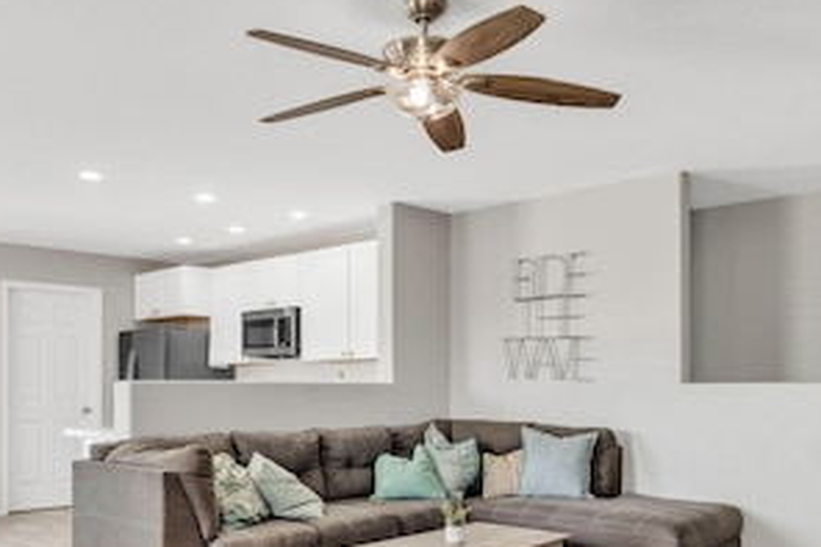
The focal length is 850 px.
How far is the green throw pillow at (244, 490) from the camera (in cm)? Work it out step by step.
Opposite edges: (224, 452), (244, 527)
True size ≈ 39.5 cm
Size in pixels = sqrt((244 - 224)^2 + (527 - 452)^2) = 78 px
Distance = focal length * true size / size in pixels = 850 * 39.5 / 78 = 430.4 cm
